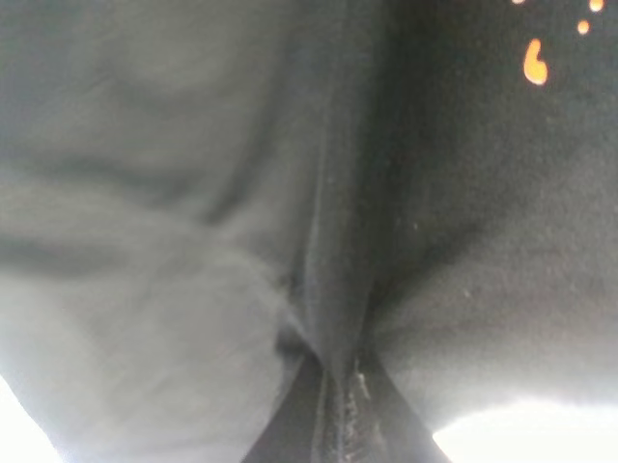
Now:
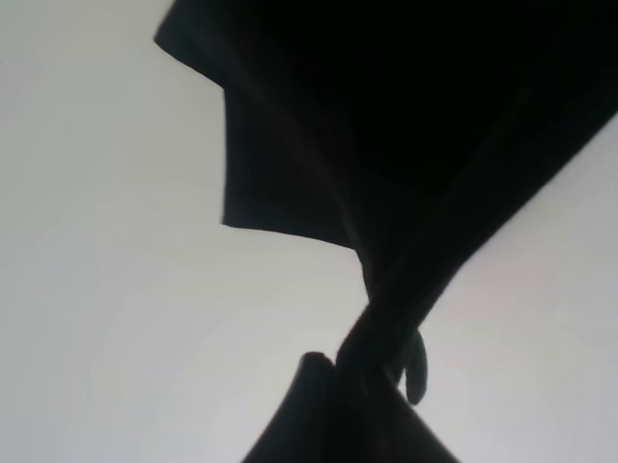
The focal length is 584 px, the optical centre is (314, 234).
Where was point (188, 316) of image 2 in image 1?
out of view
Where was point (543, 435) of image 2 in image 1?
out of view
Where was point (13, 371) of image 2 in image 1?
out of view
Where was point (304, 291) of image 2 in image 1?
out of view
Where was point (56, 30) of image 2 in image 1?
out of view
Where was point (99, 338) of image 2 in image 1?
out of view
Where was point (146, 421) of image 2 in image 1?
out of view
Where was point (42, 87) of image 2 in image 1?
out of view
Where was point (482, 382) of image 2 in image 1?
out of view
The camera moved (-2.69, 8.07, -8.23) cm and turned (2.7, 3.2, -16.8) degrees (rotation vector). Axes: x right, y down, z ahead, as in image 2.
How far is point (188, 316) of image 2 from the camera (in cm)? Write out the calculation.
In image 1: out of view, so can't triangulate
Depth ≈ 33.9 cm
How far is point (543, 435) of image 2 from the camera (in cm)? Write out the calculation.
In image 1: out of view, so can't triangulate
Depth ≈ 28.6 cm
